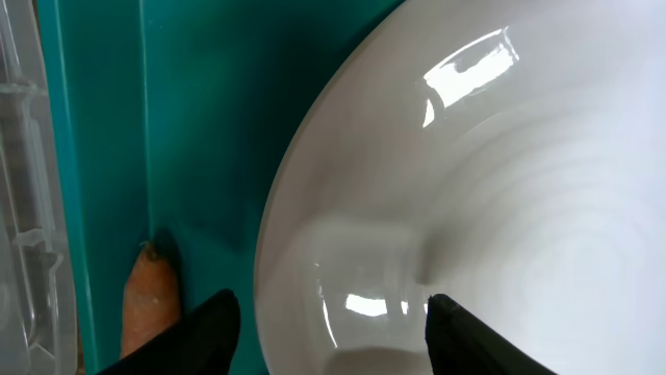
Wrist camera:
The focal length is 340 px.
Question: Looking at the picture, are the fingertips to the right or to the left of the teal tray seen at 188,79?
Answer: right

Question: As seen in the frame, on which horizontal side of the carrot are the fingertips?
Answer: right

